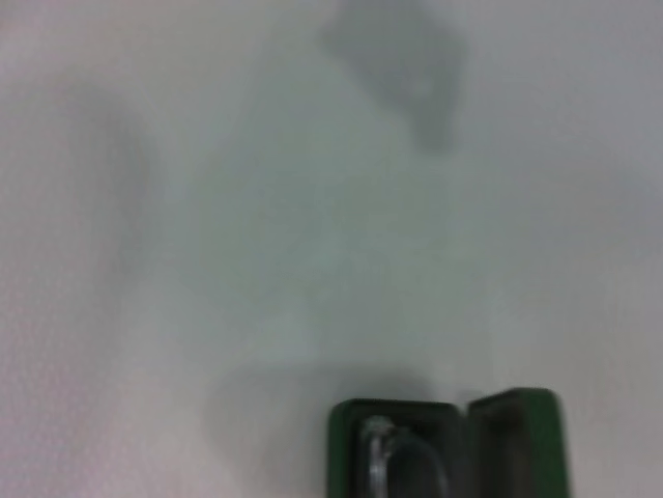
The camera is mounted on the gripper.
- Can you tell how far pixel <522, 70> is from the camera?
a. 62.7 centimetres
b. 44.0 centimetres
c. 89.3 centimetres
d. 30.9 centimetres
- b
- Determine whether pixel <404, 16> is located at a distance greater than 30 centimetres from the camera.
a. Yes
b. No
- a
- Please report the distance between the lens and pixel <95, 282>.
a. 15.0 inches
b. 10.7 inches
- b
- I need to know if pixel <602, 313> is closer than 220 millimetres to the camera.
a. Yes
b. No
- b
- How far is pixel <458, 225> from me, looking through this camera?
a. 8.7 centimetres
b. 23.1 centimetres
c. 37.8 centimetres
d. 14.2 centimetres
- c
